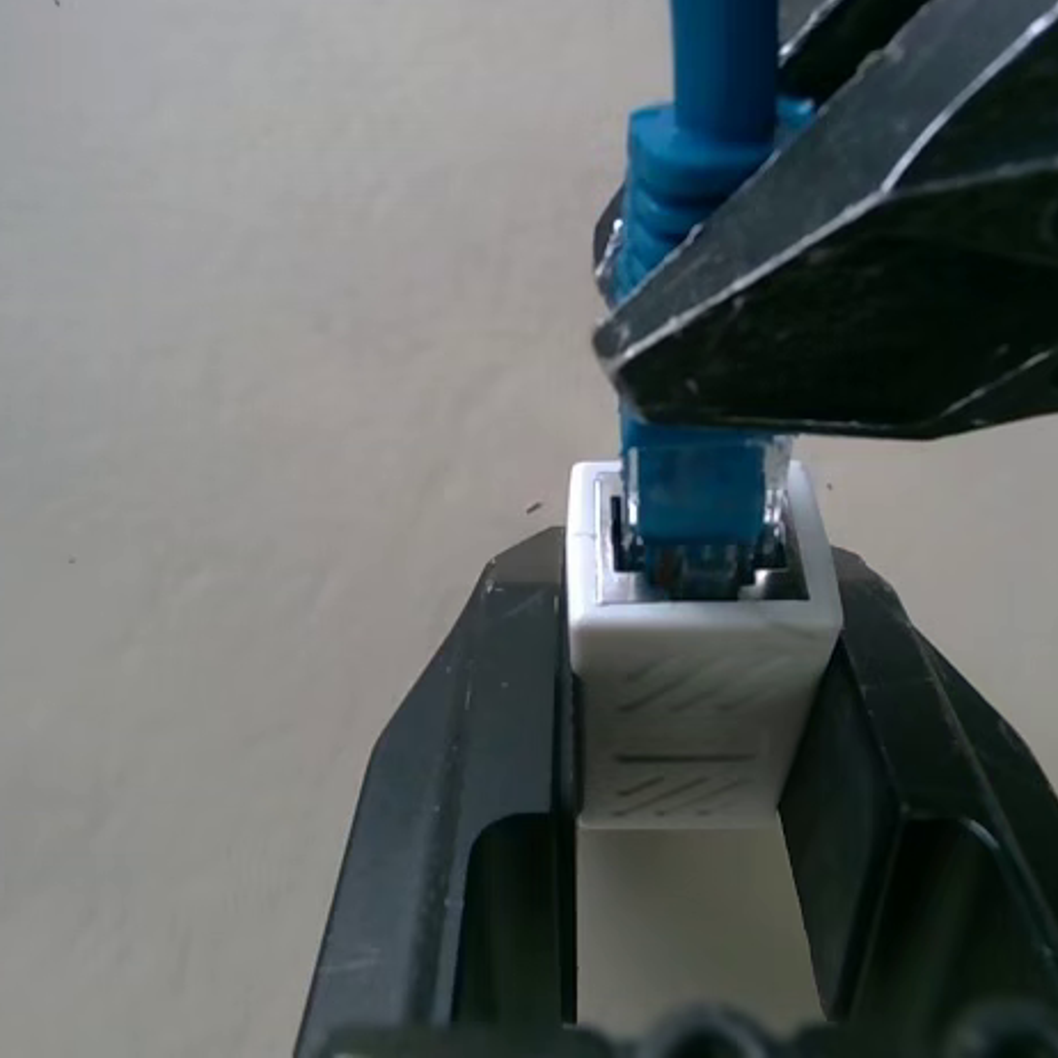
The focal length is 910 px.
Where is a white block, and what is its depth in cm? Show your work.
Location: (695, 690)
Edges: (571, 644), (834, 644)
Span in pixels = 834 - 571 = 263 px
True span ≈ 2.0 cm
Depth = focal length × true span / span in pixels = 910 × 2.0 / 263 = 6.9 cm
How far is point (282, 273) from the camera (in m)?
0.106
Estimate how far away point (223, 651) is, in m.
0.092
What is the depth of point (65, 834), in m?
0.086
